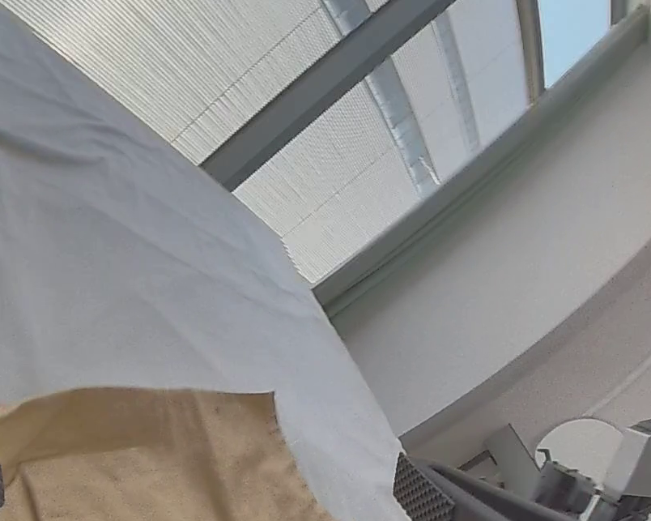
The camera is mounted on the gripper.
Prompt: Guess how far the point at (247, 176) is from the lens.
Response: 156.9 centimetres

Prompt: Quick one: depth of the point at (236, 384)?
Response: 54.0 centimetres

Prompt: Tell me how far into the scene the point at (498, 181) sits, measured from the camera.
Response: 229.9 centimetres

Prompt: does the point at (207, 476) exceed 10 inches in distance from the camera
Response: yes

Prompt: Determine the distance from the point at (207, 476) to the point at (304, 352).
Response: 60.6 centimetres

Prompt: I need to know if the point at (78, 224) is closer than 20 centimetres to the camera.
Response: no

